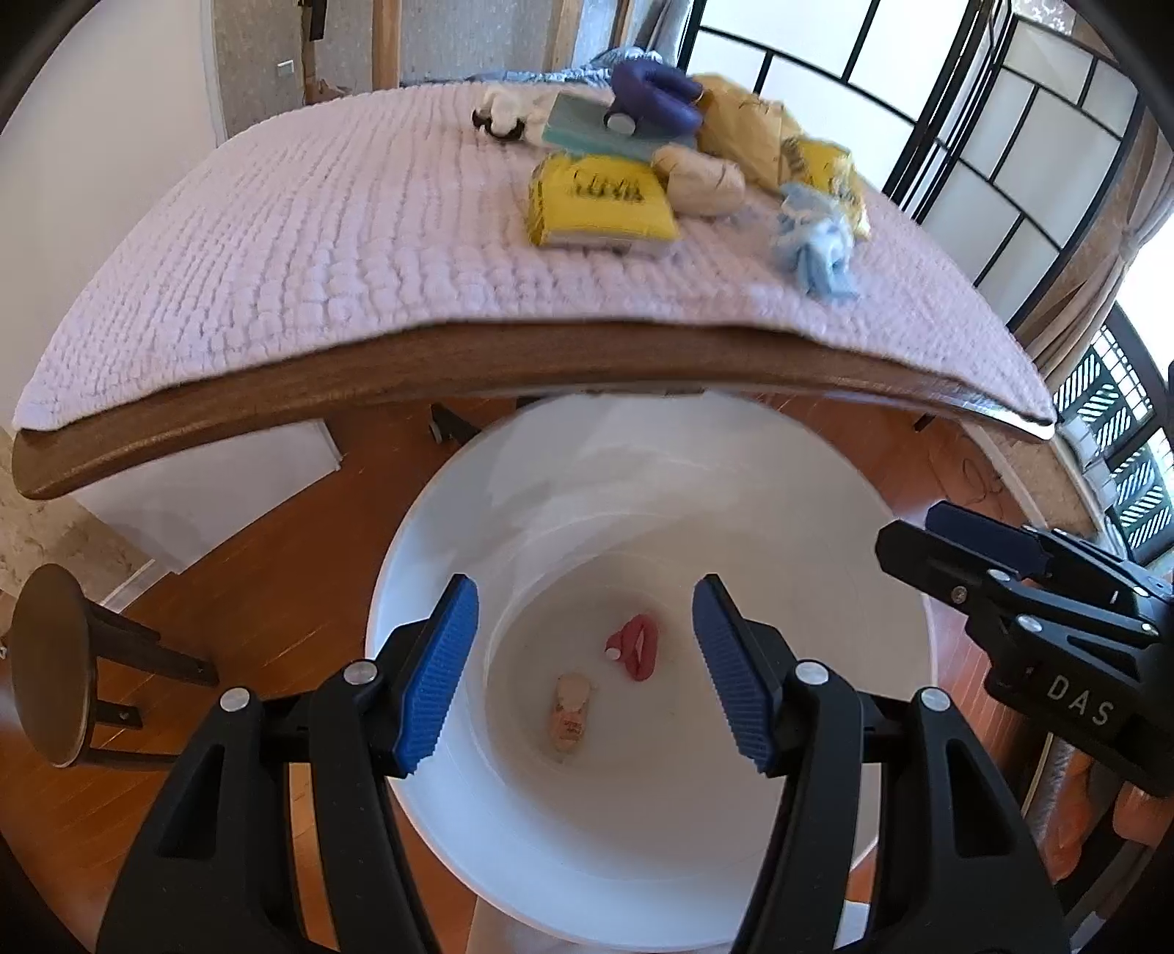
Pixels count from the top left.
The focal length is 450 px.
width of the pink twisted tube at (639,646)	50 millimeters
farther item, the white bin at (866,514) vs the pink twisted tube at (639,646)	the pink twisted tube
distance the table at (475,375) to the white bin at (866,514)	214 millimeters
